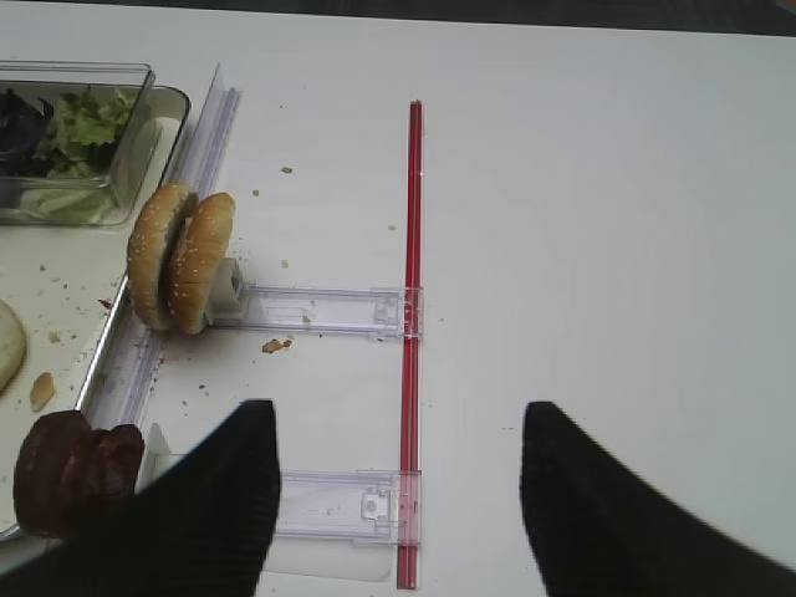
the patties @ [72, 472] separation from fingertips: 0.221 metres
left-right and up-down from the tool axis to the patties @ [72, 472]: left by 0.147 metres, down by 0.107 metres
